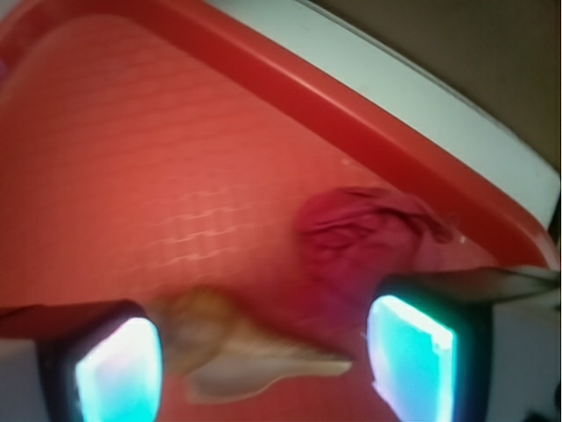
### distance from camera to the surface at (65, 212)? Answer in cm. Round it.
12cm

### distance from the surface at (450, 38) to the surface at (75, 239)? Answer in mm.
181mm

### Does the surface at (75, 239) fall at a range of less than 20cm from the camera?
yes

